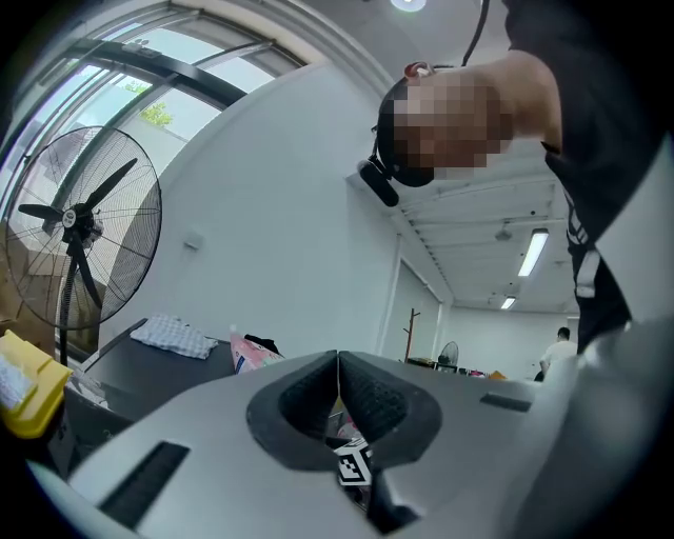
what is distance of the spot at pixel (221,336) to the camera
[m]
0.872 m.

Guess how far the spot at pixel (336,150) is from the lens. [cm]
158.1 cm.

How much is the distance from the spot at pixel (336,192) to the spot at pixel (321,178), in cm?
21.5 cm.

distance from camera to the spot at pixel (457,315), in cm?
567.9 cm.

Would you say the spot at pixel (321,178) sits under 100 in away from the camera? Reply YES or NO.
YES.

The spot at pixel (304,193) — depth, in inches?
52.0 in.

